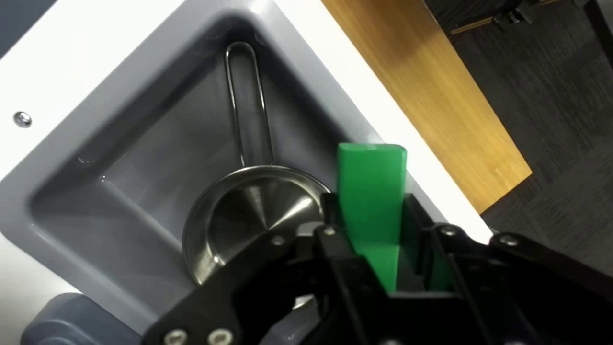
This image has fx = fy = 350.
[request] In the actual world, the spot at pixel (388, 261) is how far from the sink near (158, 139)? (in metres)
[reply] Approximately 0.180 metres.
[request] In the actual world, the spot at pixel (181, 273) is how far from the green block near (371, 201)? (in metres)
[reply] Approximately 0.174 metres.
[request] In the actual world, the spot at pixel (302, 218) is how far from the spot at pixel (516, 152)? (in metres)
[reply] Approximately 0.714 metres.
